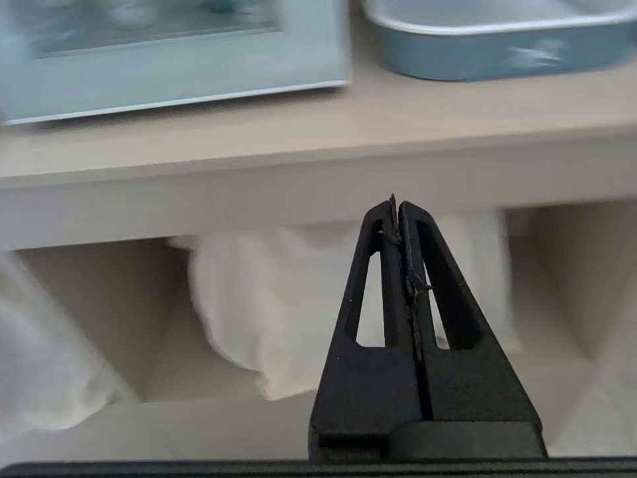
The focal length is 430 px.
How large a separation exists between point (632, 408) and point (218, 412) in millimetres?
1004

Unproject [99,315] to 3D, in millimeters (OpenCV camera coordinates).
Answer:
(-335, 118, 699)

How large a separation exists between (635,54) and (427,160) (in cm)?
32.7

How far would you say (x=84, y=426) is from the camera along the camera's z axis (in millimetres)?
844

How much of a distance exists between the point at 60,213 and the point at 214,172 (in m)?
0.182

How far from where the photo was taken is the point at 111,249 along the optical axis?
0.741 metres

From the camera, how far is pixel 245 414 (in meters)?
0.818

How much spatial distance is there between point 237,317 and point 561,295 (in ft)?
2.030

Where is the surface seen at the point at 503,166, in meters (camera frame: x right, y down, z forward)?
(0.194, -0.076, 0.435)

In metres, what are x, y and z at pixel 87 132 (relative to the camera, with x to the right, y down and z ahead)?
(-0.250, -0.117, 0.497)

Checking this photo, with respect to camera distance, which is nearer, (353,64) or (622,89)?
(622,89)

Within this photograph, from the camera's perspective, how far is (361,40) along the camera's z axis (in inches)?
24.08

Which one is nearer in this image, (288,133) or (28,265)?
(288,133)

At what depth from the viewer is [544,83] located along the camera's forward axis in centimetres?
46.7

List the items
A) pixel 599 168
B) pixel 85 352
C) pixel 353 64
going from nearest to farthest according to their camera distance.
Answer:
pixel 599 168 → pixel 353 64 → pixel 85 352

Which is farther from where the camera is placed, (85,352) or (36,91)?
(85,352)

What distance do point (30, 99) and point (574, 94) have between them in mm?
584

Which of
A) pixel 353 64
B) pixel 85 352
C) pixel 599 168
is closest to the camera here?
pixel 599 168

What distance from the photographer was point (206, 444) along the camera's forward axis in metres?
0.913

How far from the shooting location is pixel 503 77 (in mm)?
486

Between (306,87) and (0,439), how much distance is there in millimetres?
826

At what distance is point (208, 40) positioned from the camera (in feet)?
1.488

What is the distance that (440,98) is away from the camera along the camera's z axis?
46.9 cm
